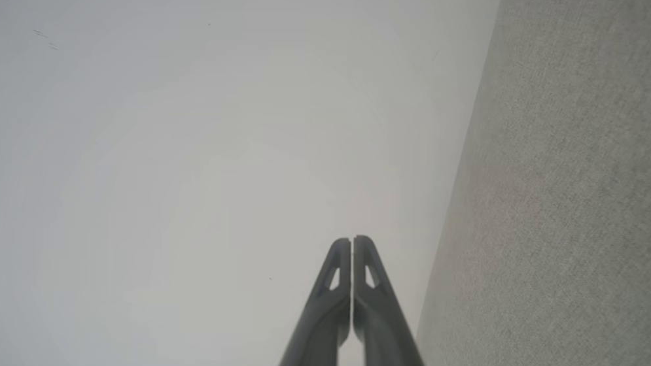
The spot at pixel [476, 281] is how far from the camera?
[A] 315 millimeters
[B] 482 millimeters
[A]

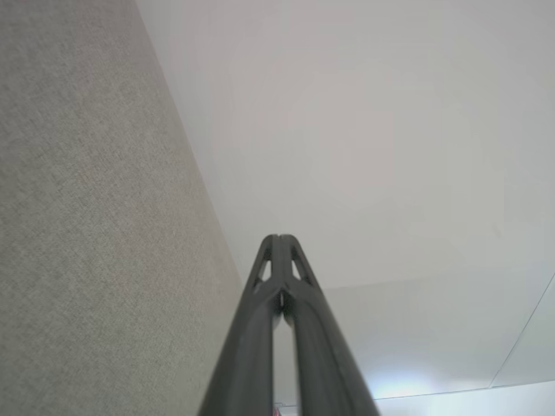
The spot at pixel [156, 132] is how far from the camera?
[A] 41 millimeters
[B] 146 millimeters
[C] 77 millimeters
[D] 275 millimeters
[D]

